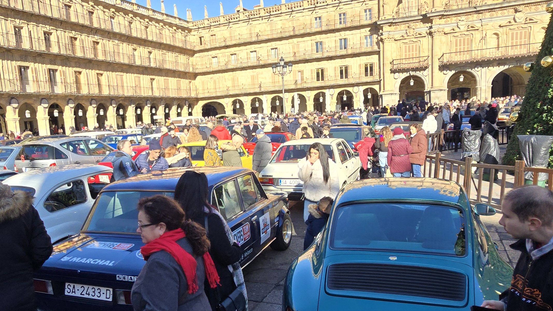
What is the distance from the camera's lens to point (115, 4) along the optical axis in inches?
1650

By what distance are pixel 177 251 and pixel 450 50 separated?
40779 mm

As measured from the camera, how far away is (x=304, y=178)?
5.97m

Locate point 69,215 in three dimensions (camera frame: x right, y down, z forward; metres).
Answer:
(-2.92, 0.84, 5.70)

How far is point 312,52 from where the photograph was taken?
5016 centimetres

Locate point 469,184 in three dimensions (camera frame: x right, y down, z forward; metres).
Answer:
(3.59, 0.57, 8.30)

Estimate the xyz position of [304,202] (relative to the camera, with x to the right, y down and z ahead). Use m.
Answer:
(0.38, 0.69, 6.12)

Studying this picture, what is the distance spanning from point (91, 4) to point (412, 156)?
126 ft

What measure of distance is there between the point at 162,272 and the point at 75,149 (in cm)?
1265

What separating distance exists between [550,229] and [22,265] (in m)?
2.81

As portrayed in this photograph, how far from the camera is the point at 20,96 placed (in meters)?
31.5

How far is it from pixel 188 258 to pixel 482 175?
803cm

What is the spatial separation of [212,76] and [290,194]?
47.2 metres

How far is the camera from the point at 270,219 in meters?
5.70

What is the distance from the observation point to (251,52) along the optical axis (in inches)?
2074

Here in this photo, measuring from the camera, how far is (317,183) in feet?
19.3

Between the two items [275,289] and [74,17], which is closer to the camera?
[275,289]

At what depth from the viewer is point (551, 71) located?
8869mm

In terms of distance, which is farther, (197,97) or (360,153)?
(197,97)

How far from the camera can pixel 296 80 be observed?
50665 millimetres

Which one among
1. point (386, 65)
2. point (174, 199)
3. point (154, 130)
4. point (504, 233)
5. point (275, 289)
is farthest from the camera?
point (386, 65)

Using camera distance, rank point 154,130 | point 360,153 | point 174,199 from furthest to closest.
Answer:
point 154,130
point 360,153
point 174,199

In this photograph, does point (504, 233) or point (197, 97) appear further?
point (197, 97)
